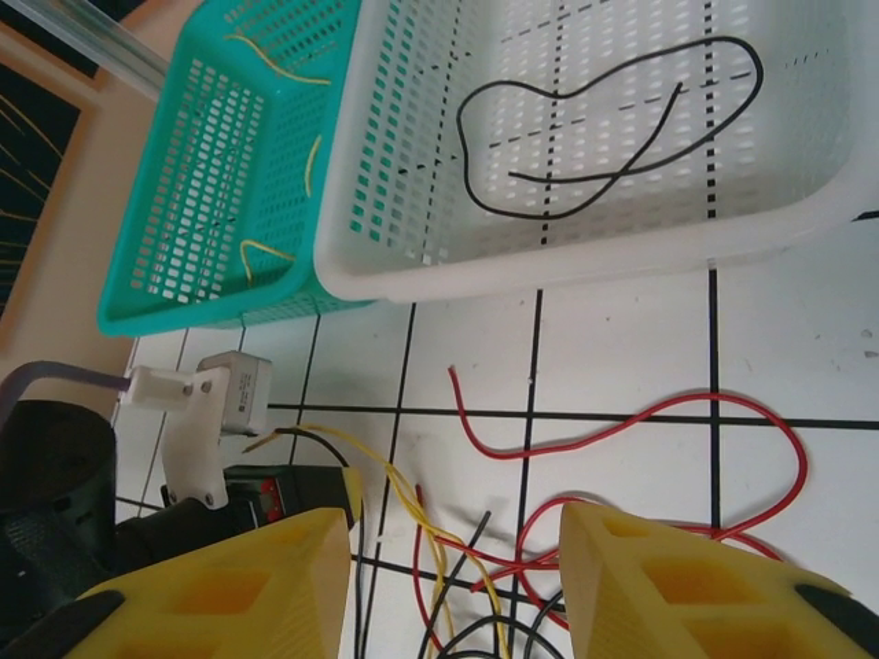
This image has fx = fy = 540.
Do you need to move left to be aligned with the white basket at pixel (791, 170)? Answer in JSON.
Answer: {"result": false}
What is the depth gap between the gripper fingertips and the white basket, along the approach direction only? Give it in m. Answer in JSON.
Answer: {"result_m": 0.206}
need the TCP aimed at the white basket, camera frame up or down? Answer in JSON.
Answer: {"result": "up"}
